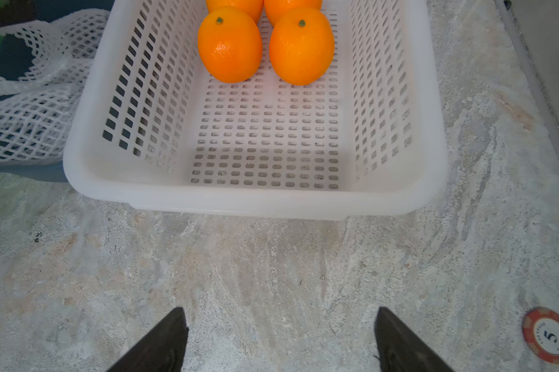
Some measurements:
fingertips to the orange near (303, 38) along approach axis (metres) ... 0.214
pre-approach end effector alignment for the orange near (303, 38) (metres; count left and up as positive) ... -0.025, 0.119
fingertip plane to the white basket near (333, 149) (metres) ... 0.187
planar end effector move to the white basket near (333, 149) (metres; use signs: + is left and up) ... -0.063, 0.014
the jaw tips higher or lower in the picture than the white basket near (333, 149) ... lower
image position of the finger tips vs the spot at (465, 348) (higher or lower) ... higher
